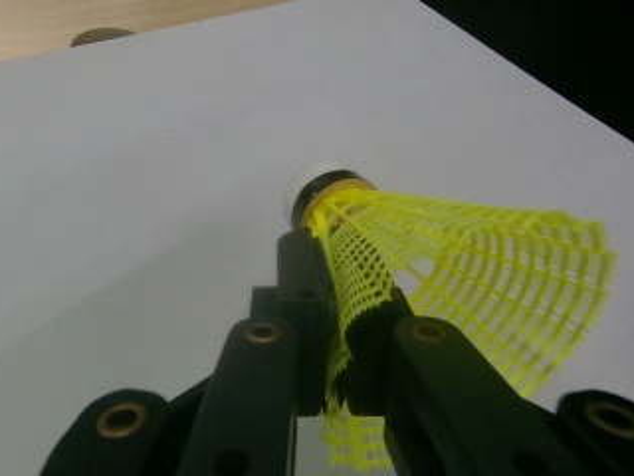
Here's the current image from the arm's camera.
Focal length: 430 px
Q: In terms of depth, which comes first from the camera: the spot at pixel 42,153 or the spot at pixel 250,118? Use a full sentence.
A: Measured from the camera, the closer of the spot at pixel 42,153 and the spot at pixel 250,118 is the spot at pixel 42,153.
Q: Which has the larger distance to the camera, the spot at pixel 195,177 or the spot at pixel 292,284? Use a full sentence.
A: Of the spot at pixel 195,177 and the spot at pixel 292,284, the one farther from the camera is the spot at pixel 195,177.
Q: How far is the spot at pixel 195,177 away from the spot at pixel 250,118? No need to be exact. Use a full sentence.
A: The spot at pixel 195,177 and the spot at pixel 250,118 are 5 cm apart.
Q: Identify whichever of the spot at pixel 0,64 and the spot at pixel 90,371 lies farther from the camera. Use a full sentence.
A: Between the spot at pixel 0,64 and the spot at pixel 90,371, the greater distance from the camera belongs to the spot at pixel 0,64.
Q: How far is the spot at pixel 395,300 from me, looking through this camera? No need to be exact. Use a full sentence.
A: From where the picture was taken, the spot at pixel 395,300 is about 8 cm away.
Q: Roughly how far is the spot at pixel 90,371 from the spot at pixel 292,284 in the actual scene? No need to be exact. Use a full sentence.
A: The segment joining the spot at pixel 90,371 and the spot at pixel 292,284 has a length of 9 cm.
